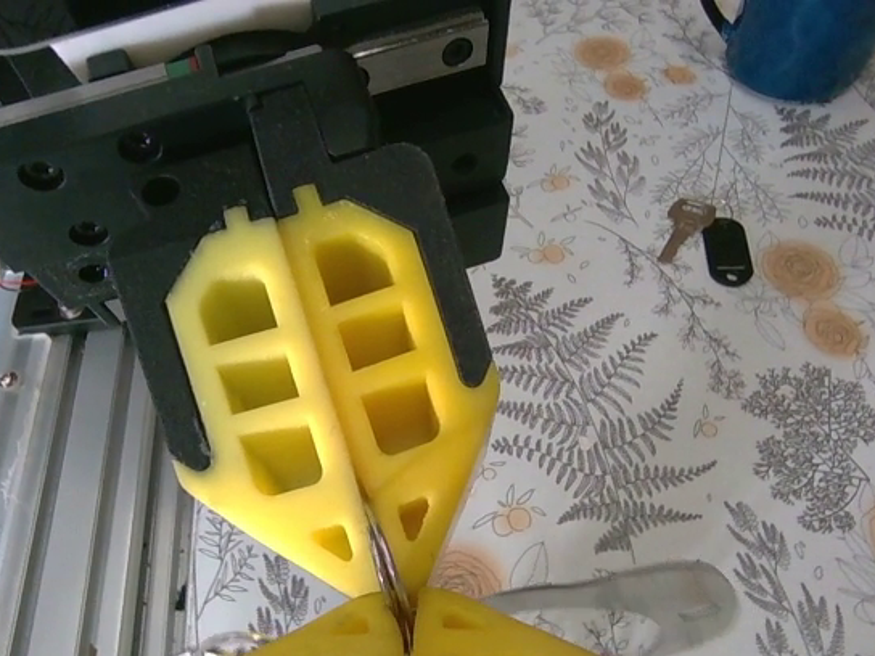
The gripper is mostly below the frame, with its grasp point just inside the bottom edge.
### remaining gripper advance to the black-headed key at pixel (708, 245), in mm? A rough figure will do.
273 mm

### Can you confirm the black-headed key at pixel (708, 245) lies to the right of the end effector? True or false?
True

